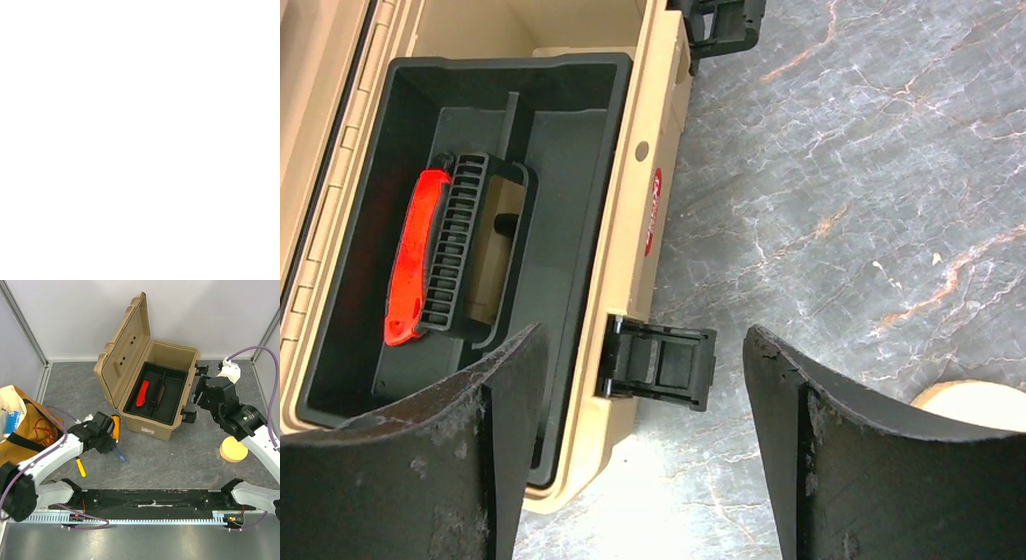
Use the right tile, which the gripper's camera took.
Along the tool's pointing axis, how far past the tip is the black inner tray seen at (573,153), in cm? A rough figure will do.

22 cm

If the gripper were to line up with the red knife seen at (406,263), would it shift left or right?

Left

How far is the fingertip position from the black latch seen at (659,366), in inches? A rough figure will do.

6 in

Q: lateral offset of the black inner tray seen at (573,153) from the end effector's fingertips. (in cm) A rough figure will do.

6 cm left

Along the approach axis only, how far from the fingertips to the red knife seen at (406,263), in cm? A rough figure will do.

15 cm

